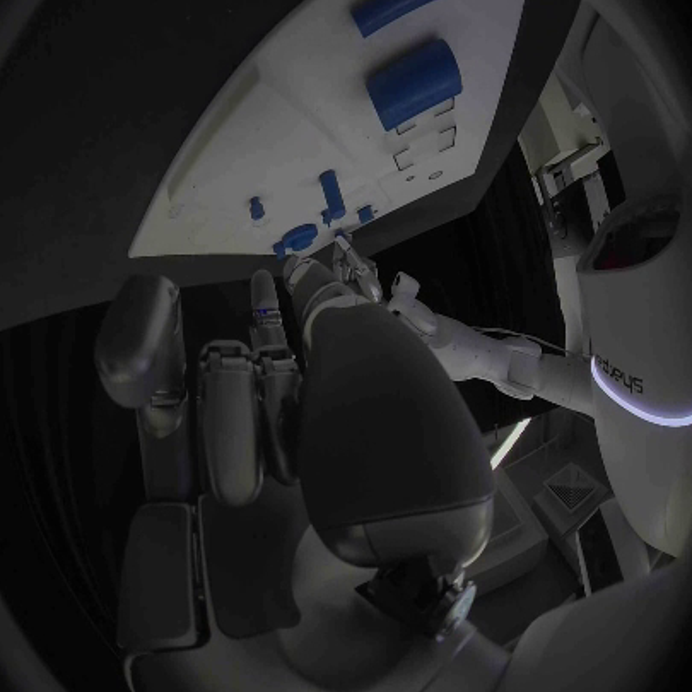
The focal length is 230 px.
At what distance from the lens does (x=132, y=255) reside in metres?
0.177

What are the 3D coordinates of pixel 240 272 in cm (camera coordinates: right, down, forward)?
(-22.3, -12.5, 44.0)

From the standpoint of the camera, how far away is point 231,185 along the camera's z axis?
15.2 cm

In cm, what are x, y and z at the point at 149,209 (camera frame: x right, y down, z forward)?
(-17.2, -9.7, 13.9)

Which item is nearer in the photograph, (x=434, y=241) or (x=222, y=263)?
(x=222, y=263)

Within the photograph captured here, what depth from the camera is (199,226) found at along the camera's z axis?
20.3 cm

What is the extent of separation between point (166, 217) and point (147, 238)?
1.47 inches

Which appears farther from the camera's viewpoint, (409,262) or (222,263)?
(409,262)

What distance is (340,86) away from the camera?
11.7 cm

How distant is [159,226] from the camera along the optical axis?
165mm

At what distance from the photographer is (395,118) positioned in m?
0.123

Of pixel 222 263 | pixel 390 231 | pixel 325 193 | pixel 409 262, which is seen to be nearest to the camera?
pixel 325 193

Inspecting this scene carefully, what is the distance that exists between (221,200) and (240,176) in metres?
0.030

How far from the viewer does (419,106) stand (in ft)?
0.382

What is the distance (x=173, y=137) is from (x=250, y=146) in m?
0.057

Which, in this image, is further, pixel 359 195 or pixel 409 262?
pixel 409 262

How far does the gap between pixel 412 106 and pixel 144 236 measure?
0.259 meters

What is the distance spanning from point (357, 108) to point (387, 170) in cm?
12.4

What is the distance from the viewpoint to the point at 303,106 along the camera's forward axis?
12.1 centimetres

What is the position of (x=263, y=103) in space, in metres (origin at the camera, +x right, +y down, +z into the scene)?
(-0.044, -0.112, 0.096)

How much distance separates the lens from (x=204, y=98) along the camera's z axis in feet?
0.290

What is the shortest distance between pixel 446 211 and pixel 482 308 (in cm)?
85.5

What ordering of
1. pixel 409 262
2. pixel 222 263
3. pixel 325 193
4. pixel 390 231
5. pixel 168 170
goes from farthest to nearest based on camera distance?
pixel 409 262 > pixel 390 231 > pixel 222 263 > pixel 325 193 > pixel 168 170
